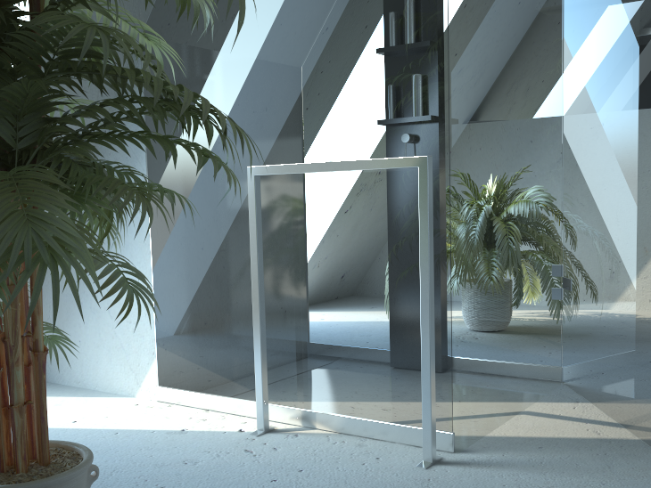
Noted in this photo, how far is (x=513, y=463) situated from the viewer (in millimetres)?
2200

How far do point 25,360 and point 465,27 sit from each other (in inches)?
92.8

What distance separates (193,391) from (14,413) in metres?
1.44

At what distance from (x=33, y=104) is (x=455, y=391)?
2097mm

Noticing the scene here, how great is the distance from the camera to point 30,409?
1.55 metres

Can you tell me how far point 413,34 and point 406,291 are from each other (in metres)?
0.74

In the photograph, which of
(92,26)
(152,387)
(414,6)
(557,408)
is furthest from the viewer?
(152,387)

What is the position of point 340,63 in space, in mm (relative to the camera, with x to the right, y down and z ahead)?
(44, -548, 2435)

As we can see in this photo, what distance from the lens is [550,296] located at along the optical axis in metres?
3.14

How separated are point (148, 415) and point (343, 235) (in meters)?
0.99

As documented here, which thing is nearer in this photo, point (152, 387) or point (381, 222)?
point (381, 222)

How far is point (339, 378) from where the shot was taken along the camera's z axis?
2.51 metres

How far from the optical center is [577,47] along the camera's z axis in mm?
2896

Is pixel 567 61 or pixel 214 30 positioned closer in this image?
pixel 214 30

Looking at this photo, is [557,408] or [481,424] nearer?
[481,424]

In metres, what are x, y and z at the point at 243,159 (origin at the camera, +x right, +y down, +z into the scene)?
(-0.27, -0.28, 2.67)

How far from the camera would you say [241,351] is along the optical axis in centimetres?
273

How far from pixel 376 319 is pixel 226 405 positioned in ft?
2.35

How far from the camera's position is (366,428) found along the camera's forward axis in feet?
8.07

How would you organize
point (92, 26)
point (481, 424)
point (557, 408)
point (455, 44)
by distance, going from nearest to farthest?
point (92, 26)
point (481, 424)
point (557, 408)
point (455, 44)

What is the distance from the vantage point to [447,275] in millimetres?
2279

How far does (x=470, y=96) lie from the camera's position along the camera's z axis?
10.7ft

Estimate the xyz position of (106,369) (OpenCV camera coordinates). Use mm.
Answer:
(-880, 503, 3142)
